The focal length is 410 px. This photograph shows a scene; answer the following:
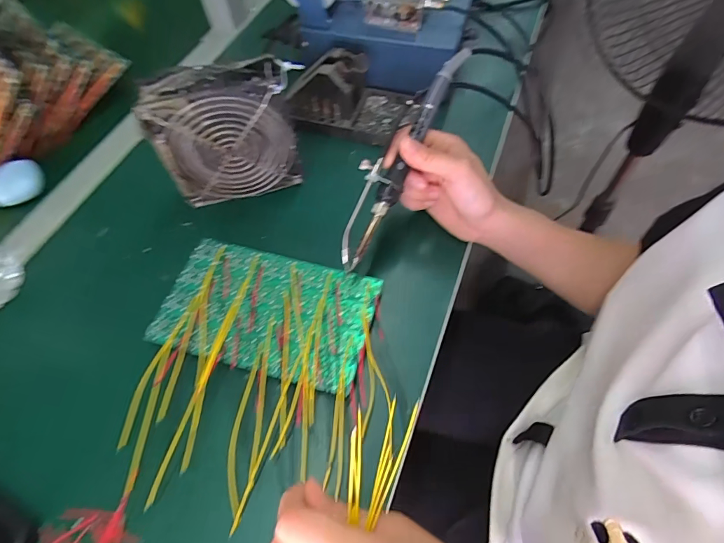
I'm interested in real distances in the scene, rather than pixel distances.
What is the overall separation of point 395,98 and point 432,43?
72 mm

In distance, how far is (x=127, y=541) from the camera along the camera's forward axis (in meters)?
0.27

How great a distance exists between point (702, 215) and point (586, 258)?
0.351 feet

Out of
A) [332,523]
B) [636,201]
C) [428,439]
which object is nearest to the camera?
[332,523]

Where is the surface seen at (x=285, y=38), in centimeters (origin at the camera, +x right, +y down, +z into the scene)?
(-9.2, -27.8, 48.8)

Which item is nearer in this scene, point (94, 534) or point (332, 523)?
point (332, 523)

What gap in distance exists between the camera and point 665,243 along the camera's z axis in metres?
0.31

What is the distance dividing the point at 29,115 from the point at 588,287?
60.7 cm

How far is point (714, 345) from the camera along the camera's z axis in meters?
0.22

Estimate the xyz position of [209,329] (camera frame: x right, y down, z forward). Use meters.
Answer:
(-0.126, 0.048, 0.338)

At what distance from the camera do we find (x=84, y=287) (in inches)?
15.77

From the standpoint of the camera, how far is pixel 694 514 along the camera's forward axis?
7.36 inches

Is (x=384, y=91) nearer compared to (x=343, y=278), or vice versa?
(x=343, y=278)

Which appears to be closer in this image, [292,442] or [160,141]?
[292,442]

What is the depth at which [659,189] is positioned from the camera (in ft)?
4.31

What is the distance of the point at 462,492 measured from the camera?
41.2 centimetres

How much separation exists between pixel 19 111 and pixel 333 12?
0.36 meters

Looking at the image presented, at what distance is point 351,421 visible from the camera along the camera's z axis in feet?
1.03

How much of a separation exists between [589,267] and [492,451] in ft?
0.71

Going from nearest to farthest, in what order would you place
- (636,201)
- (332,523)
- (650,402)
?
(332,523), (650,402), (636,201)

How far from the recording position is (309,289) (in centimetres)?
35.2

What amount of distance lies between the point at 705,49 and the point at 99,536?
0.81m

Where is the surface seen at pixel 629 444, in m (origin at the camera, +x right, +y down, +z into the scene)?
(0.155, 0.101, 0.238)
